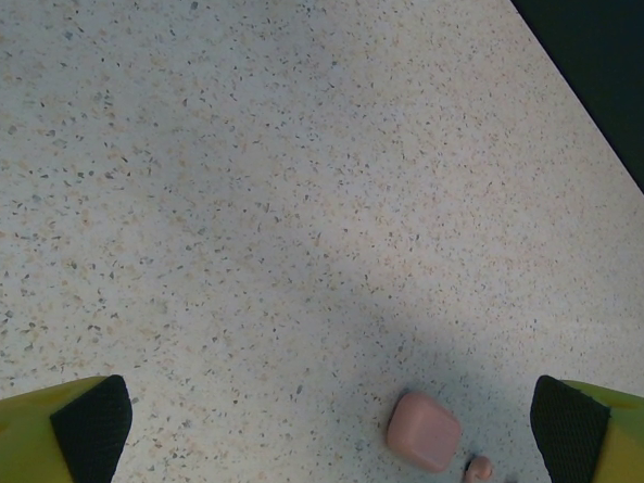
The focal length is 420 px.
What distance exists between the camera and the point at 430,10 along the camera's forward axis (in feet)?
1.128

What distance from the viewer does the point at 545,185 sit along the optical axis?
0.419 meters

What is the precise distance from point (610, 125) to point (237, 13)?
0.445 m

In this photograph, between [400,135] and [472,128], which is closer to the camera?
[400,135]

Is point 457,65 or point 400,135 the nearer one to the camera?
point 400,135

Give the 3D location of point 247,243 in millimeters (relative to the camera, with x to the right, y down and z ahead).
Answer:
(-44, 1, 248)

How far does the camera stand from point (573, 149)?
1.485ft

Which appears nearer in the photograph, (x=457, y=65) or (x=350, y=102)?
(x=350, y=102)

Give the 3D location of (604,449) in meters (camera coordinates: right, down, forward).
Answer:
(0.048, 0.035, 0.070)

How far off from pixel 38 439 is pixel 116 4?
0.222m

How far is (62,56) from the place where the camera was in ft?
0.666

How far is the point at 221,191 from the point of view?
0.241m

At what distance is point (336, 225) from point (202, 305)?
10.1 cm

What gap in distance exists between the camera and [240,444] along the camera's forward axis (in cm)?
23.8

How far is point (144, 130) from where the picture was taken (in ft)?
0.725

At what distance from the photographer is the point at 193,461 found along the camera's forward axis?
0.735 feet

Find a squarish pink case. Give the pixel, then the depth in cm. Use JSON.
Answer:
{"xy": [422, 430], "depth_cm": 28.6}

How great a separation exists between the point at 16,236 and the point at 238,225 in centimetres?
10.6
